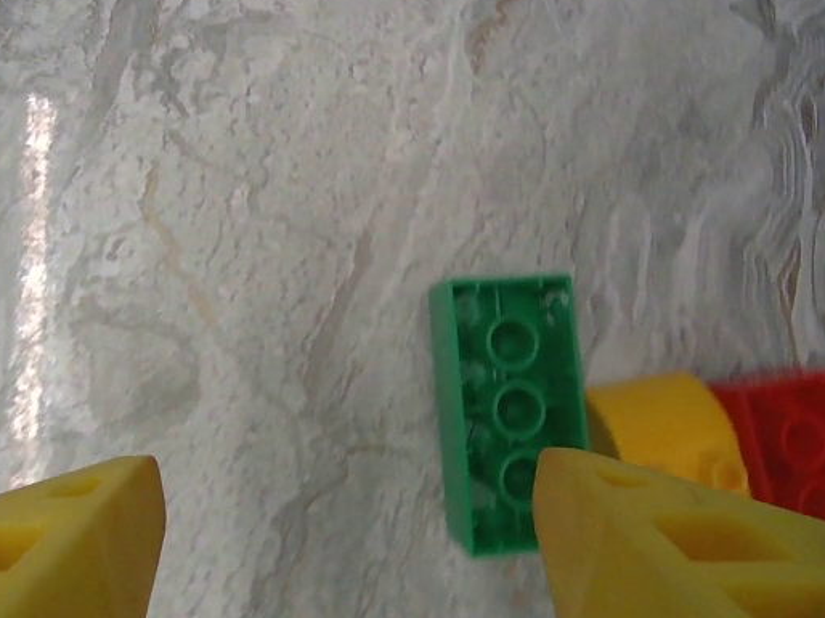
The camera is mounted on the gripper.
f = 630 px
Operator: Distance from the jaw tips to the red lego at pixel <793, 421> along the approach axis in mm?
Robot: 52 millimetres
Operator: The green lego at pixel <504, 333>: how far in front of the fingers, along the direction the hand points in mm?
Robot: 61 millimetres
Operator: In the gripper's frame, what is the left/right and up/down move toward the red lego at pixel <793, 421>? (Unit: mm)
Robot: right: 112 millimetres, down: 34 millimetres
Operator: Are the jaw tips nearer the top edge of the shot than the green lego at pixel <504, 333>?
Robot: no
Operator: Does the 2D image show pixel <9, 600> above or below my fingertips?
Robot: below
